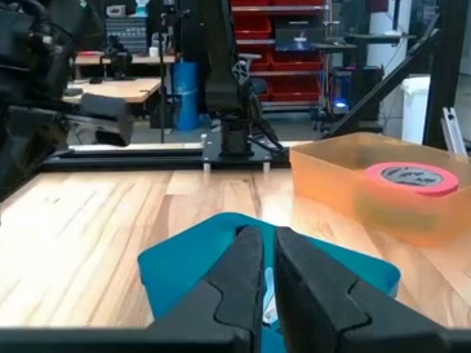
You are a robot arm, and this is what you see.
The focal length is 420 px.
Determine the axial distance between the fingertips and the teal bin at (174,263). Report lengths in centimetres. 22.7
Please report the up or down distance, in the wrist camera image, between the gripper's pointing line and the teal bin at (174,263). Report lengths in centimetres. Count up as positive. -14.4
Is the teal bin at (174,263) right of the gripper or left of it? left
